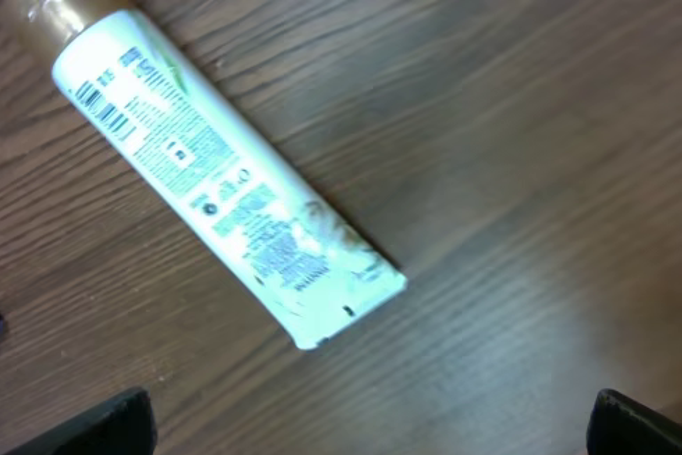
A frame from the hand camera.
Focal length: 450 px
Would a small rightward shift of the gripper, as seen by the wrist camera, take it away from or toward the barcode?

Away from

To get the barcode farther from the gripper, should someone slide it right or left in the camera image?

Left

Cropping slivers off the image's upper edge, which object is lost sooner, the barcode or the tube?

The barcode

